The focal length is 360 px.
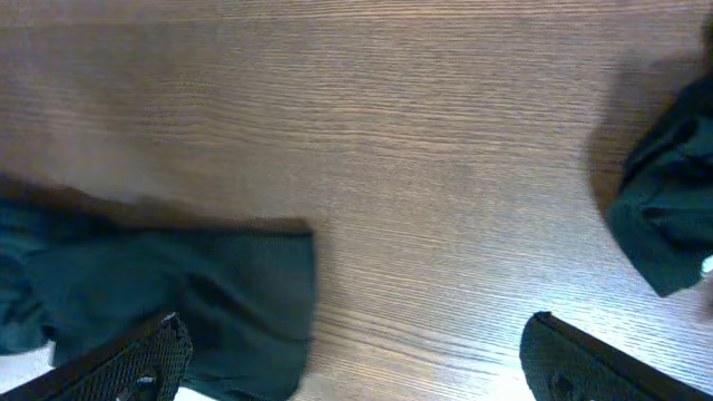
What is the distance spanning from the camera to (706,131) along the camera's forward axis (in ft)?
0.631

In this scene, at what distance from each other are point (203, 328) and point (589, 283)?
0.319 meters

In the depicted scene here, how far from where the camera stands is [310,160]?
0.306m

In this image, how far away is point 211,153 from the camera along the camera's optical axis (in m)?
0.330

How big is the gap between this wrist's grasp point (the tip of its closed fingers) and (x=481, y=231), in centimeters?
20.8

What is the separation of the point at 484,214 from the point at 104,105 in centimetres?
37.1

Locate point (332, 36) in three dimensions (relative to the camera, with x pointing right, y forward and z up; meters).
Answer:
(-0.016, 0.287, 0.130)

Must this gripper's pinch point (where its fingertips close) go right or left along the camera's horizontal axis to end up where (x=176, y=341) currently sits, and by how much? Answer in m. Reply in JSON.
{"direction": "left", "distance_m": 0.046}

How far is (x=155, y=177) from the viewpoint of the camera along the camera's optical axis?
0.350 meters

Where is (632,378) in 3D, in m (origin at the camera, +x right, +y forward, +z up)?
(0.047, 0.061, -0.030)

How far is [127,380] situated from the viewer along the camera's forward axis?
7.3 cm

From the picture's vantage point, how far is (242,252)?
1.045 ft

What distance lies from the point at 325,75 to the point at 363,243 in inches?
5.56

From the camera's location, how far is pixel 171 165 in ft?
1.126

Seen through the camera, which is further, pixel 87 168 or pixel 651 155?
pixel 87 168

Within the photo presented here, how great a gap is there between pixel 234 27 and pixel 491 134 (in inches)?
9.09

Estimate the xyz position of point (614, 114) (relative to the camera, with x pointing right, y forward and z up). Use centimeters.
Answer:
(17.8, 24.4, 5.8)

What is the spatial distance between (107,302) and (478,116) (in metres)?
0.360

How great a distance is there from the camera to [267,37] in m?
0.301

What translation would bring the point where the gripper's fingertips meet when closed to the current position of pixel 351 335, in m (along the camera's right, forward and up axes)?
(-0.001, 0.223, -0.085)

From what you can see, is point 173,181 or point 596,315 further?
point 173,181

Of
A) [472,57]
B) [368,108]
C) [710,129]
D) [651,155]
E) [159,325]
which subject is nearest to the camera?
[159,325]

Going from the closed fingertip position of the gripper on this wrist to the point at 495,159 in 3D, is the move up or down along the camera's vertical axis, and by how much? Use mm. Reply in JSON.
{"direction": "up", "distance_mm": 64}

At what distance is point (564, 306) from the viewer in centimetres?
26.9

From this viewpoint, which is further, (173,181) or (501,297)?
(173,181)

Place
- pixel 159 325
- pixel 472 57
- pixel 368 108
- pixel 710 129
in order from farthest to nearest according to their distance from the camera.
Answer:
pixel 368 108
pixel 472 57
pixel 710 129
pixel 159 325

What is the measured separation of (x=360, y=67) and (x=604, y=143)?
0.604 ft
